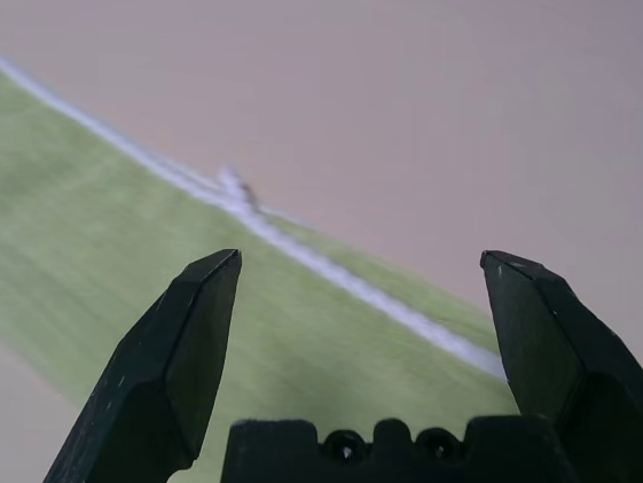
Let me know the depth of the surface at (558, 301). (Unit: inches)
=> 3.7
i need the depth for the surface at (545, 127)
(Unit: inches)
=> 11.8
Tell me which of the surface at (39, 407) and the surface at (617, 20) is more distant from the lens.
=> surface at (617, 20)
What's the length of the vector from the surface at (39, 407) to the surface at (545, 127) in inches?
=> 12.6
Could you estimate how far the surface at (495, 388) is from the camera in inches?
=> 7.4
